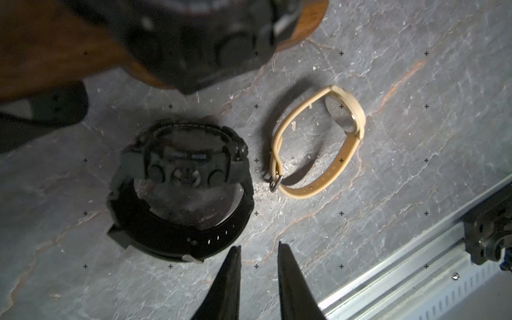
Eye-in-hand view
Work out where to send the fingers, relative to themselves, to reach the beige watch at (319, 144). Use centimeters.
4.9 centimetres to the right, 3.1 centimetres up and 7.0 centimetres forward.

